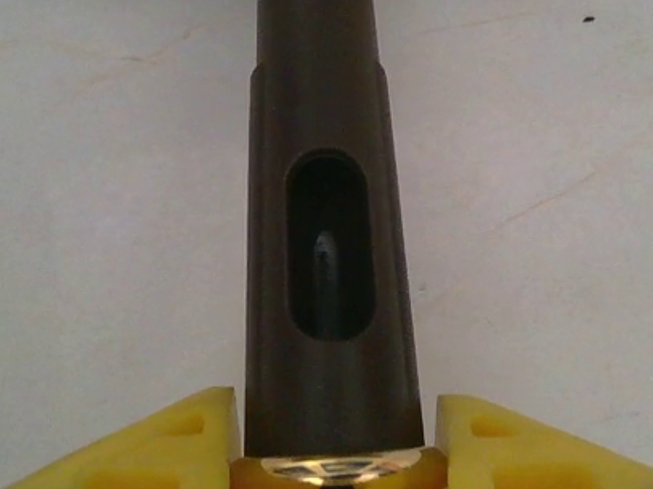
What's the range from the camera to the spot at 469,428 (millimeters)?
81 millimeters
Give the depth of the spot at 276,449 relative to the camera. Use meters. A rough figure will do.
0.08 meters
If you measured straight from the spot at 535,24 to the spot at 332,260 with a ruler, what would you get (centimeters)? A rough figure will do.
9 centimeters
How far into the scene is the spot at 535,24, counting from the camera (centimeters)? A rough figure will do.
14 centimeters
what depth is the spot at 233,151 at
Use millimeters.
145 millimeters
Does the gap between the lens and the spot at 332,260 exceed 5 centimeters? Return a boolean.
true
